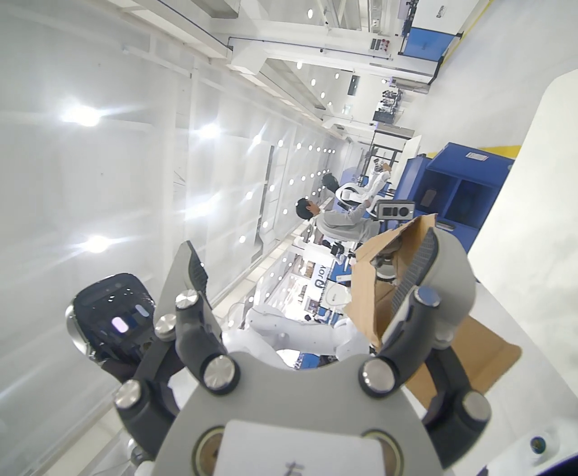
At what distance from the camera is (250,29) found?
433.0 cm

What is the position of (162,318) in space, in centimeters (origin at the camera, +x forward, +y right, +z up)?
(7.8, -5.1, -3.4)

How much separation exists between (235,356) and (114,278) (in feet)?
1.871

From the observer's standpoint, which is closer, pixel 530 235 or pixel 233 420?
pixel 233 420

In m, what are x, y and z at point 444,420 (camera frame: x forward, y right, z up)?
(0.063, 0.045, -0.060)

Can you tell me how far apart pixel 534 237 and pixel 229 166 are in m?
5.112

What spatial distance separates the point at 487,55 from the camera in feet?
8.669

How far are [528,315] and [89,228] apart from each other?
409.9 cm

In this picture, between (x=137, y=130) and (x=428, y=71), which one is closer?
(x=137, y=130)

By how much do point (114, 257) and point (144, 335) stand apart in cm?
365.0

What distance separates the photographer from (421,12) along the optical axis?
3605 mm

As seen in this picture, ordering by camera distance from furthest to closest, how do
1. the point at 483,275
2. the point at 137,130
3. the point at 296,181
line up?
1. the point at 296,181
2. the point at 137,130
3. the point at 483,275

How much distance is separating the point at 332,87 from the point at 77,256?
7.816m

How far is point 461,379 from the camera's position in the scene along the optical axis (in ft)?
0.235

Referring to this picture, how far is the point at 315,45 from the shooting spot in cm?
451.2

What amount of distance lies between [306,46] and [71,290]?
20.001 feet

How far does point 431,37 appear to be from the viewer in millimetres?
4104

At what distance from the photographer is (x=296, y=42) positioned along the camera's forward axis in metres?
4.477

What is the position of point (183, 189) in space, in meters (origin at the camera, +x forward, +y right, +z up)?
(3.981, -2.143, 0.730)

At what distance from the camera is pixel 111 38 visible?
256.0cm

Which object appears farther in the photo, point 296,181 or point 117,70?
point 296,181

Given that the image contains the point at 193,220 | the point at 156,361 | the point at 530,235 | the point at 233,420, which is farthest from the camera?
the point at 193,220

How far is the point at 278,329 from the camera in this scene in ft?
2.117
